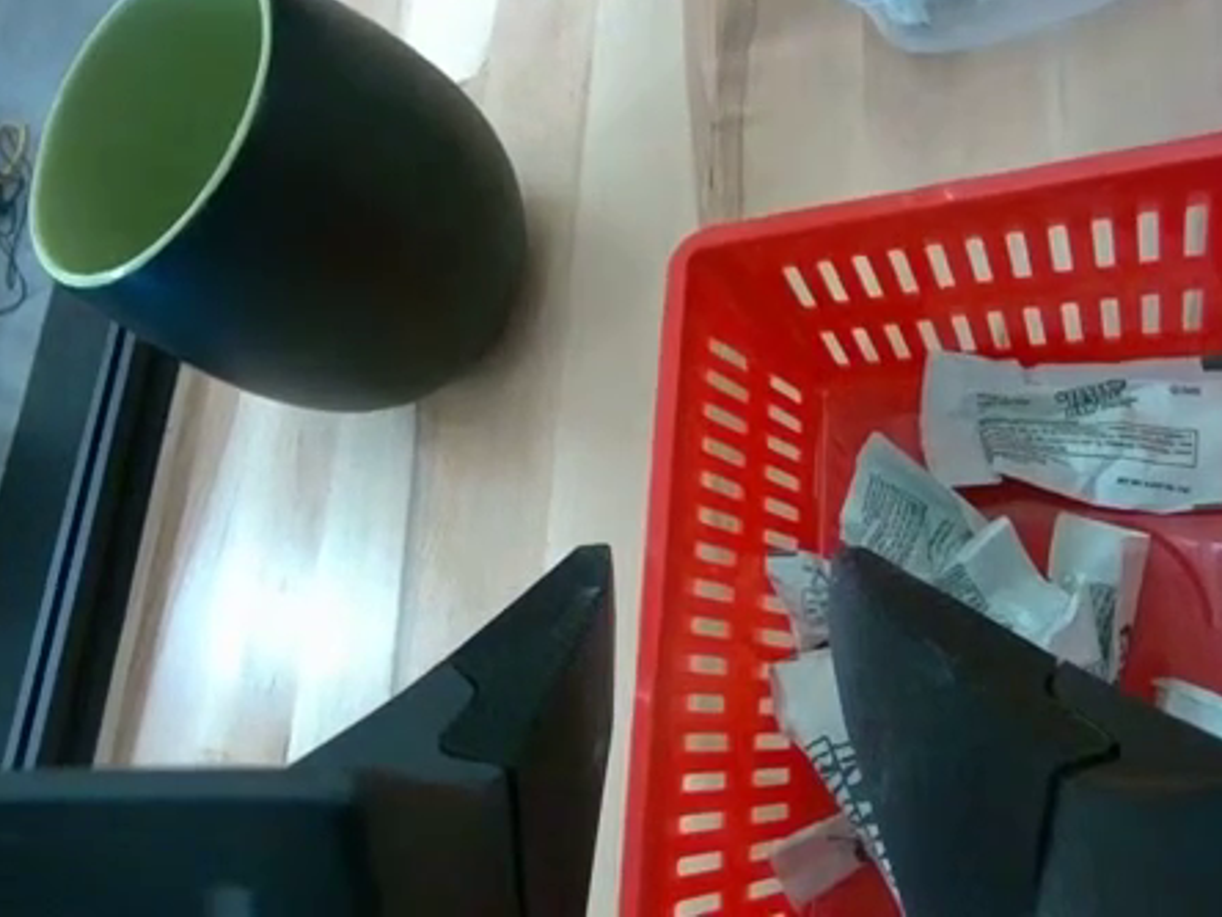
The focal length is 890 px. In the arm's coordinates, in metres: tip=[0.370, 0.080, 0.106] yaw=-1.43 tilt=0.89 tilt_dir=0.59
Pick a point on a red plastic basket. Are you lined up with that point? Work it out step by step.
Red plastic basket: pixel (1201, 243)
Going straight down, the gripper lands at: (912, 689)
Error right in the picture ≈ 0.067 m
Error up in the picture ≈ 0.064 m
Picture right, in the arm's axes = (cos(yaw), sin(yaw)) = (cos(-1.43), sin(-1.43)) = (0.140, -0.990)
Picture up, in the arm's axes = (-sin(yaw), cos(yaw)) = (0.990, 0.140)
Move = error right × picture right + error up × picture up = 0.067 × (0.140, -0.990) + 0.064 × (0.990, 0.140) = (0.073, -0.057) m
New position = tip + move = (0.370, 0.080) + (0.073, -0.057) = (0.443, 0.023) m
Length of the move = √(0.073² + (-0.057)²) = 0.093 m
Lined up (within 0.02 m)? 0.093 ≥ 0.02, so no
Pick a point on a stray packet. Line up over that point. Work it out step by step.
Stray packet: pixel (1096, 549)
Going straight down, the gripper lands at: (912, 689)
Error right in the picture ≈ 0.040 m
Error up in the picture ≈ 0.022 m
Picture right, in the arm's axes = (cos(yaw), sin(yaw)) = (cos(-1.43), sin(-1.43)) = (0.140, -0.990)
Picture up, in the arm's axes = (-sin(yaw), cos(yaw)) = (0.990, 0.140)
Move = error right × picture right + error up × picture up = 0.040 × (0.140, -0.990) + 0.022 × (0.990, 0.140) = (0.027, -0.037) m
New position = tip + move = (0.370, 0.080) + (0.027, -0.037) = (0.397, 0.043) m
Length of the move = √(0.027² + (-0.037)²) = 0.046 m
Lined up already (within 0.02 m)? 0.046 ≥ 0.02, so no
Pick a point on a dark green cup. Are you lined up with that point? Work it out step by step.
Dark green cup: pixel (279, 216)
Going straight down, the gripper lands at: (912, 689)
Error right in the picture ≈ -0.099 m
Error up in the picture ≈ 0.092 m
Picture right, in the arm's axes = (cos(yaw), sin(yaw)) = (cos(-1.43), sin(-1.43)) = (0.140, -0.990)
Picture up, in the arm's axes = (-sin(yaw), cos(yaw)) = (0.990, 0.140)
Move = error right × picture right + error up × picture up = -0.099 × (0.140, -0.990) + 0.092 × (0.990, 0.140) = (0.077, 0.111) m
New position = tip + move = (0.370, 0.080) + (0.077, 0.111) = (0.447, 0.191) m
Length of the move = √(0.077² + 0.111²) = 0.135 m
Lined up (within 0.02 m)? 0.135 ≥ 0.02, so no
